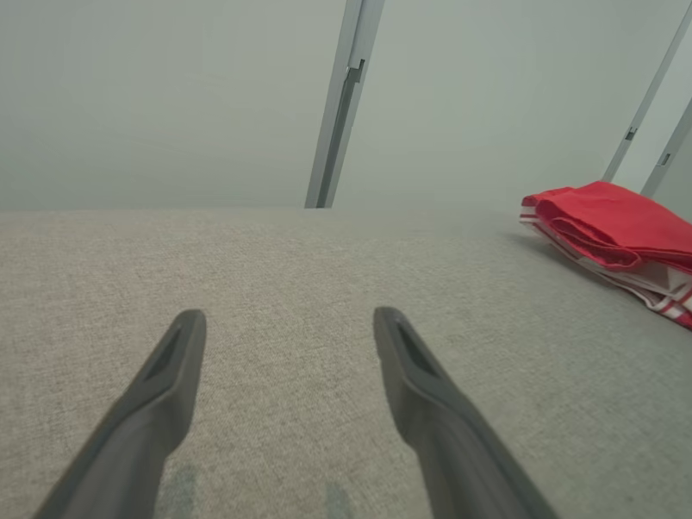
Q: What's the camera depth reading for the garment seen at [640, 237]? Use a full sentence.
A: The garment seen at [640, 237] is at a depth of 391 millimetres.
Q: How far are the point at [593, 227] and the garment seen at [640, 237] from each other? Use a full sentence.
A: The actual distance between the point at [593, 227] and the garment seen at [640, 237] is close to 42 millimetres.
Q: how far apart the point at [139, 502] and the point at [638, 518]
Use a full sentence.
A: The 3D distance between the point at [139, 502] and the point at [638, 518] comes to 178 millimetres.
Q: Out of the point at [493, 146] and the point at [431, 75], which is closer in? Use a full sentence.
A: Looking at the point at [493, 146] and the point at [431, 75], the camera sits closer to the point at [431, 75].
